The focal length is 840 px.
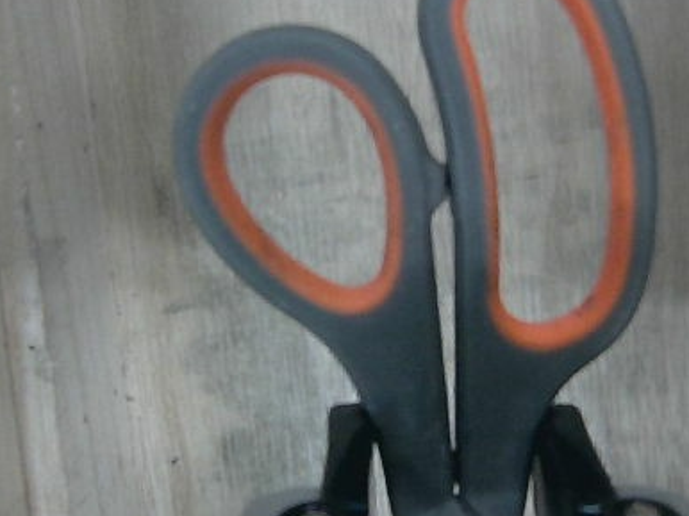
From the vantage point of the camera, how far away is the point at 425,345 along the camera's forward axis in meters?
0.141

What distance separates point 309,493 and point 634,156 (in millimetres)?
78

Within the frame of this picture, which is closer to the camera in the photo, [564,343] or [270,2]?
[564,343]

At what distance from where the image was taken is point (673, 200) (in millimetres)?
204

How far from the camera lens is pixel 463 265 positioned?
140 mm

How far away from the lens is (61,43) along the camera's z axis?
0.213 m

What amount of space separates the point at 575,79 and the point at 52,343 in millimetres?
141

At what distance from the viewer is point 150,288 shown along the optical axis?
227 millimetres

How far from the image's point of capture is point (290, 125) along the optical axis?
217mm

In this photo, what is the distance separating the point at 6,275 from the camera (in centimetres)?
19.3

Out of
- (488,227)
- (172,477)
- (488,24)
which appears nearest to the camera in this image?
(488,227)

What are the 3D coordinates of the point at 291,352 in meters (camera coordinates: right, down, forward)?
(-0.014, 0.025, 0.223)

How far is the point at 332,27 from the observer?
0.697 feet

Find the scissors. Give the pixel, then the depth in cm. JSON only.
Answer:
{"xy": [420, 354], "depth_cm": 14.2}

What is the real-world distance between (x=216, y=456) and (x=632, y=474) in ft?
0.361

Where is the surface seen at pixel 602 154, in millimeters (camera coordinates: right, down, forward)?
(65, -26, 205)

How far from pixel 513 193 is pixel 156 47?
0.100 meters

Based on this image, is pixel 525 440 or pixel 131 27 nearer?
pixel 525 440
